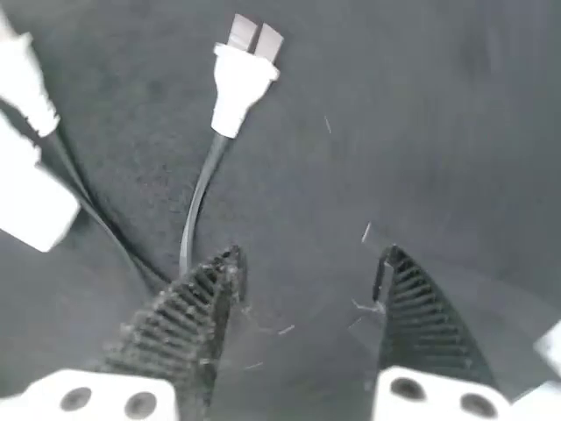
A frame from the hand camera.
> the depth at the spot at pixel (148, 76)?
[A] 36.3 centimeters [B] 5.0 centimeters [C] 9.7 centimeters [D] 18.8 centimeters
[D] 18.8 centimeters
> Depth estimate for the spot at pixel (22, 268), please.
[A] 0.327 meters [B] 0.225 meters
[B] 0.225 meters
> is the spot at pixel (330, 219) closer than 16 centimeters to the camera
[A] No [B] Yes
[A] No
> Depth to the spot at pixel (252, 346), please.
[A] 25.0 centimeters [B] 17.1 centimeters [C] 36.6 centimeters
[A] 25.0 centimeters
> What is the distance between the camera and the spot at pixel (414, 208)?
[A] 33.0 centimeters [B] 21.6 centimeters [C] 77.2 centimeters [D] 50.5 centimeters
[B] 21.6 centimeters
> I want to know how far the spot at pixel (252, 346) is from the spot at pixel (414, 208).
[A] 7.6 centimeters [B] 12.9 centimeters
[B] 12.9 centimeters
